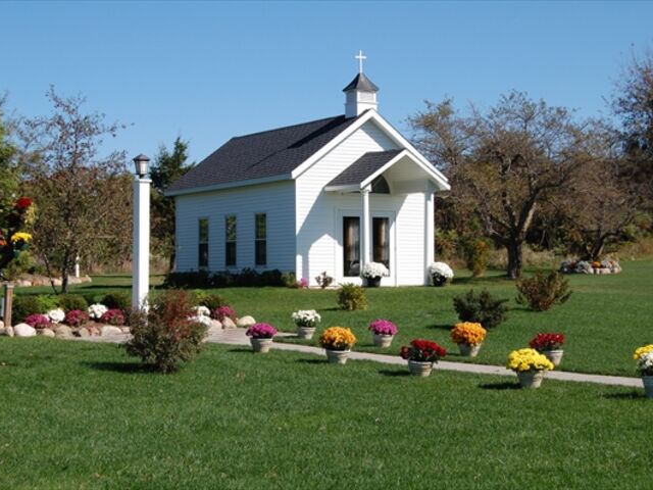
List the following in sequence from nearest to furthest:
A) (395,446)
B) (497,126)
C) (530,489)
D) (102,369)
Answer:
1. (530,489)
2. (395,446)
3. (102,369)
4. (497,126)

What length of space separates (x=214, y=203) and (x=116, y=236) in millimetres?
8643

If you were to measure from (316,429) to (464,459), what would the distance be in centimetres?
209

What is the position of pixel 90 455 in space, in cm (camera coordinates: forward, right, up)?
(959, -228, -203)

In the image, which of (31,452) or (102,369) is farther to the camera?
(102,369)

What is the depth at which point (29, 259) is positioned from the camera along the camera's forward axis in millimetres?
41792

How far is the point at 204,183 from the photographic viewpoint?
3600 cm

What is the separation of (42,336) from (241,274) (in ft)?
42.7

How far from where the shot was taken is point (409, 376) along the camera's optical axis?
14.8 metres

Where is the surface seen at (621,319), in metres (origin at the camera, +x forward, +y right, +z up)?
(22.76, 6.74, -1.69)

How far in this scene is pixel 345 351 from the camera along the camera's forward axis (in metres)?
16.1

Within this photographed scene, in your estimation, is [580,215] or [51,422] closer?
[51,422]

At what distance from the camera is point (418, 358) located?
48.6 ft

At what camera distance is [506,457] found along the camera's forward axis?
944cm

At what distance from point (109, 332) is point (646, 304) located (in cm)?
1388

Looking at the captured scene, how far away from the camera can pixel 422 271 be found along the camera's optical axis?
1328 inches

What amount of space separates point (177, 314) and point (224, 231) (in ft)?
66.0

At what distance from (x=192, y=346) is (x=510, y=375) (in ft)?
15.9

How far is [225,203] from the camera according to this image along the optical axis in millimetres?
34977

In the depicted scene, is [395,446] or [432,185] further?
[432,185]

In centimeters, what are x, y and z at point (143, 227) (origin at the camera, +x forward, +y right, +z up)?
(1938, -357, 35)

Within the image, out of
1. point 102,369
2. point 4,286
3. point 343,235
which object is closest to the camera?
point 102,369

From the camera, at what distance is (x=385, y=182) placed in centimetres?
3317
